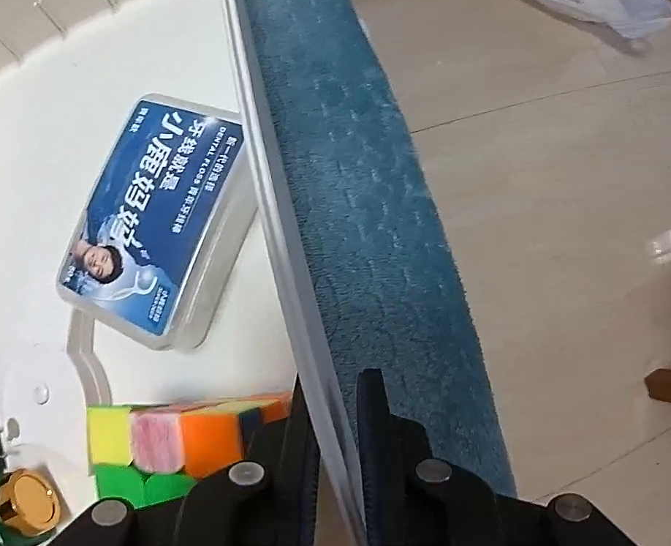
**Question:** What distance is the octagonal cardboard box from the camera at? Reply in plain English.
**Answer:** I don't see the octagonal cardboard box anywhere in the frame.

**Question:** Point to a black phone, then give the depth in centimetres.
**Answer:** I can't answer that: there isn't a black phone in the photo.

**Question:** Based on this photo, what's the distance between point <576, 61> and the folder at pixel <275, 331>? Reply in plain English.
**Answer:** I can't tell, because I don't see any folder.

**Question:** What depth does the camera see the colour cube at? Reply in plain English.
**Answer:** 11 centimeters, roughly.

